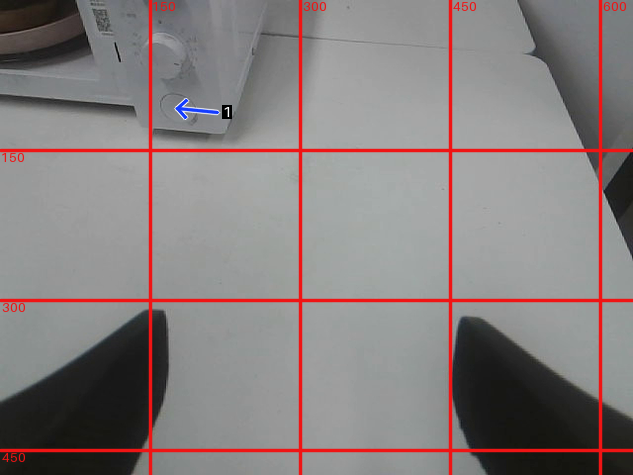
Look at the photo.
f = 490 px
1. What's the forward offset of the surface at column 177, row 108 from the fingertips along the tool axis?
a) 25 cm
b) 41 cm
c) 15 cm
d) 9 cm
b)
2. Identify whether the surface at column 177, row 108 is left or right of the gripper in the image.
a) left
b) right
a)
